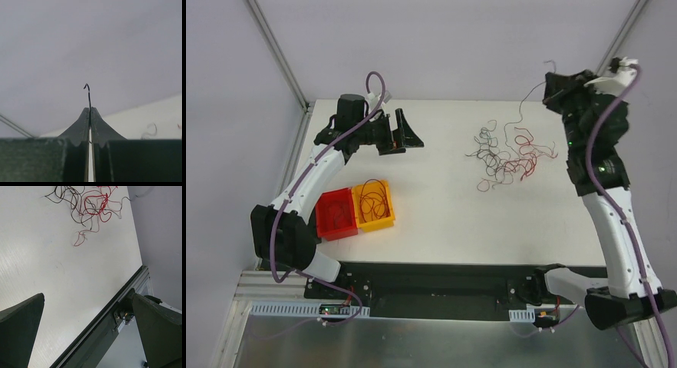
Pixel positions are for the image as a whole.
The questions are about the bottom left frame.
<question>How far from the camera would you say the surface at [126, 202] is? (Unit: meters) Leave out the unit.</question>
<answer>0.670</answer>
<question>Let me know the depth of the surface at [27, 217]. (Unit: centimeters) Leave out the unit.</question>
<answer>34.4</answer>
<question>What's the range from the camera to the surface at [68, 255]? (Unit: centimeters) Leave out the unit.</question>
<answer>43.6</answer>
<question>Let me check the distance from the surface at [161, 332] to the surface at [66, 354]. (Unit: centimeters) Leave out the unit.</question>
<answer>42.6</answer>
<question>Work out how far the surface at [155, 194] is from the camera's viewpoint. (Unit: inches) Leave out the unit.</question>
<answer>26.2</answer>
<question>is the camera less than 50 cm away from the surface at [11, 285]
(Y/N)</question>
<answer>Y</answer>
